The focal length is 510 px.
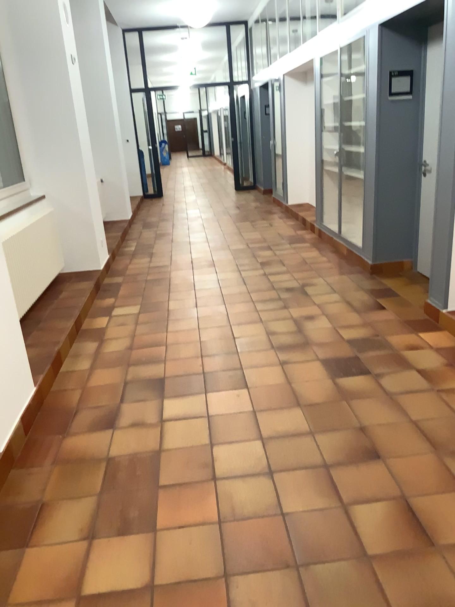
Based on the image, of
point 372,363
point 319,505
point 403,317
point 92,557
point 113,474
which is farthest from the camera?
point 403,317

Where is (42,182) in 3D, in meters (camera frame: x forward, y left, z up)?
(4.81, 1.75, 1.09)

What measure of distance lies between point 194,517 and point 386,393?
1.31m

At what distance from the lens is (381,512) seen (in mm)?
1950

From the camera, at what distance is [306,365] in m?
3.18

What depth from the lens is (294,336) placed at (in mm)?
3617

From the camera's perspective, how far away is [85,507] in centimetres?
210

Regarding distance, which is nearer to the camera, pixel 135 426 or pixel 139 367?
pixel 135 426

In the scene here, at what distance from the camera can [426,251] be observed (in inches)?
177

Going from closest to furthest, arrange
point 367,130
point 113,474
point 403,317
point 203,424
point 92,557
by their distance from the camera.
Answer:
point 92,557 < point 113,474 < point 203,424 < point 403,317 < point 367,130

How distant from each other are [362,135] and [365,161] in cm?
27

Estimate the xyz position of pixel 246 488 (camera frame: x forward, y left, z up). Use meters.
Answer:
(2.14, -0.08, -0.81)

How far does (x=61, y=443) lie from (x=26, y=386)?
1.23 feet

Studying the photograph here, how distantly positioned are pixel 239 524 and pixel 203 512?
162mm

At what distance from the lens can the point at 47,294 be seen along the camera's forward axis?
4.47 meters

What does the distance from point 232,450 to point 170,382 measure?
823 mm

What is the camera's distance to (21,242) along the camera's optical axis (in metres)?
3.88

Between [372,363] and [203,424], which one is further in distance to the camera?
[372,363]

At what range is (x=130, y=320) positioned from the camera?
13.7 ft

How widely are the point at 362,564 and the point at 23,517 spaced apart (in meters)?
1.35

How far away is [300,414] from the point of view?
264 cm

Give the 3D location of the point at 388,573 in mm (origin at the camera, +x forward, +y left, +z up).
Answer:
(1688, -542, -924)
